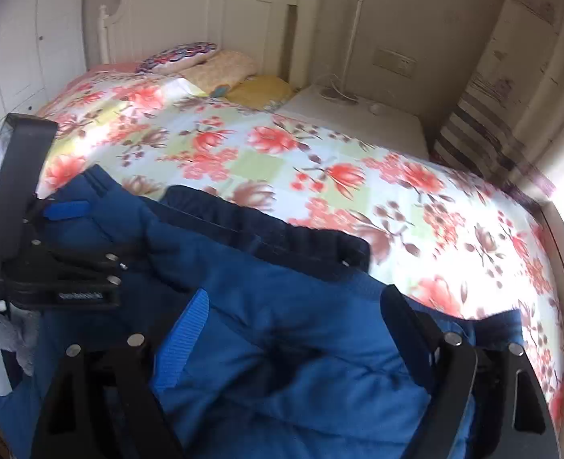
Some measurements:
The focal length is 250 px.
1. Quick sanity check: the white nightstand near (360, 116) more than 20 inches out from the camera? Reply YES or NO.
YES
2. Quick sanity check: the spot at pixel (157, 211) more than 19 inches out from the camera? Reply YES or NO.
NO
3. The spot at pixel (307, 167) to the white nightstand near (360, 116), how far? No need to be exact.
23 inches
